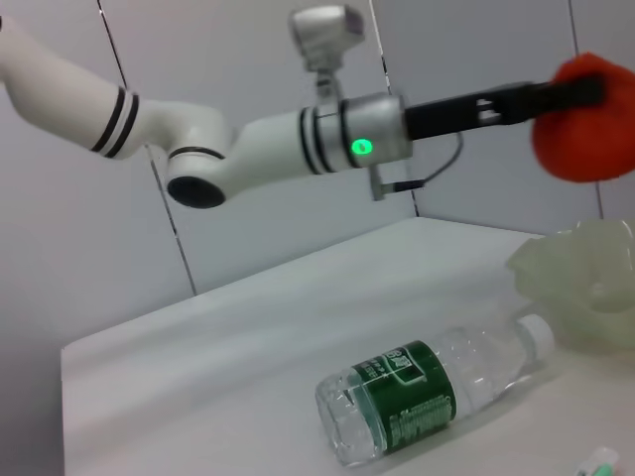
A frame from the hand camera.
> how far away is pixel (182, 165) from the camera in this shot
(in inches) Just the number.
19.7
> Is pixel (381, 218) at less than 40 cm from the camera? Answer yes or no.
no
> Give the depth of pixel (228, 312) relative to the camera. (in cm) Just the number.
78.6
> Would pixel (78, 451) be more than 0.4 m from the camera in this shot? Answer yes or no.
yes
